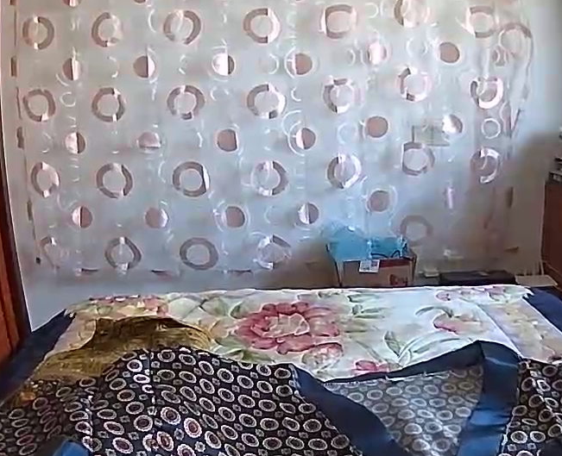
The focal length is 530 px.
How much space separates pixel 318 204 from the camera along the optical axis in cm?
217.2

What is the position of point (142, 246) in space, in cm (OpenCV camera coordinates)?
(-57.1, 6.7, 216.2)

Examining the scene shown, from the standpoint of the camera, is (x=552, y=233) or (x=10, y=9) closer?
(x=10, y=9)

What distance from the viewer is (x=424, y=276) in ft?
7.039

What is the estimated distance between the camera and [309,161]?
2.140m

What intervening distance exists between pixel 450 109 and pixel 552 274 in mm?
862

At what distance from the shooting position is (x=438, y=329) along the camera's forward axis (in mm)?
1281

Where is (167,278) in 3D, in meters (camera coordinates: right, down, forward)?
(-0.476, 0.206, 2.192)

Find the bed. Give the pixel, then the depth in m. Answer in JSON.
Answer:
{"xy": [325, 320], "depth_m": 1.364}

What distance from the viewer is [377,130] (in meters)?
2.123

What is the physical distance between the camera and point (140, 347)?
1.634 feet

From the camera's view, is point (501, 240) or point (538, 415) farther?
point (501, 240)

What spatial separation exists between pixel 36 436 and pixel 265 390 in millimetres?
211

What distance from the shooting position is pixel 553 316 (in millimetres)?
1324

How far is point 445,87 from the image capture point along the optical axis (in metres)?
2.087

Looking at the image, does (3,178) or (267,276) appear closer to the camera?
(3,178)

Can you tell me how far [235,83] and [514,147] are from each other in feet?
3.945

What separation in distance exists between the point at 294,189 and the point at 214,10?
31.41 inches
